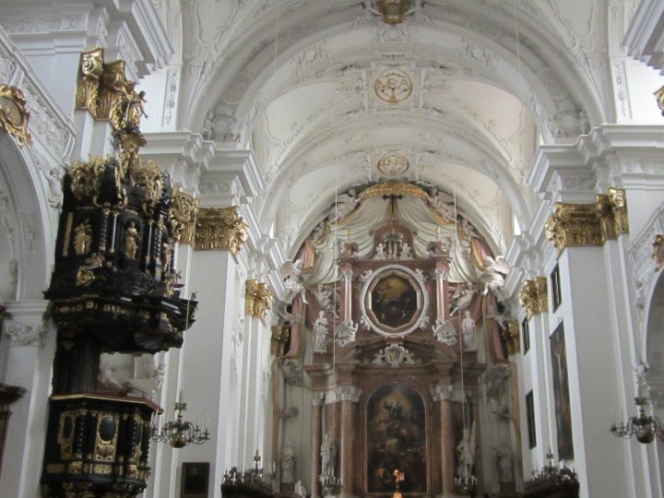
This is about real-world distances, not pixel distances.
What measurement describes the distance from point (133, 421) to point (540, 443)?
12.6m

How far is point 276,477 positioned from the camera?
22548 mm

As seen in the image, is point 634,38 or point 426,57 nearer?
point 634,38

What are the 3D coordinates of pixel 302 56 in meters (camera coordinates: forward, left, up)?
(17.95, 0.64, 4.15)

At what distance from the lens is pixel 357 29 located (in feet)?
58.2

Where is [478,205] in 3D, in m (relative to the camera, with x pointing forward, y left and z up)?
(25.54, -4.57, 1.37)

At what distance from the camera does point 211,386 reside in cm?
1510

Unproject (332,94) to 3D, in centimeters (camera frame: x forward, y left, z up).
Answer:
(2082, -2, 388)

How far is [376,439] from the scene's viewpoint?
22716 mm

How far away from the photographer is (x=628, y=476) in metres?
14.2

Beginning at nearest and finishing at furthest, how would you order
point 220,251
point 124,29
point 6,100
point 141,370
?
point 6,100 < point 124,29 < point 141,370 < point 220,251

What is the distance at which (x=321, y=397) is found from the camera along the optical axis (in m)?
23.3

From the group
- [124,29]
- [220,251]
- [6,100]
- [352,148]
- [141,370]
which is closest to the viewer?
[6,100]

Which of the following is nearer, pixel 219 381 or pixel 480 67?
pixel 219 381

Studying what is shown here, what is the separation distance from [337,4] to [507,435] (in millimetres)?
12828

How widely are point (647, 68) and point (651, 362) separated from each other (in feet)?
19.4

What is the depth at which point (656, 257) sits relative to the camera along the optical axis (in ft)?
41.3

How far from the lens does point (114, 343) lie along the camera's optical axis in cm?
962

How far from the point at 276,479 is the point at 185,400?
8.35 metres

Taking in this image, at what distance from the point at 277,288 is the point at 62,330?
14.5m

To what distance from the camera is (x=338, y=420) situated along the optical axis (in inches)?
897

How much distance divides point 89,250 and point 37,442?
212 centimetres

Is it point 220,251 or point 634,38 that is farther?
point 220,251
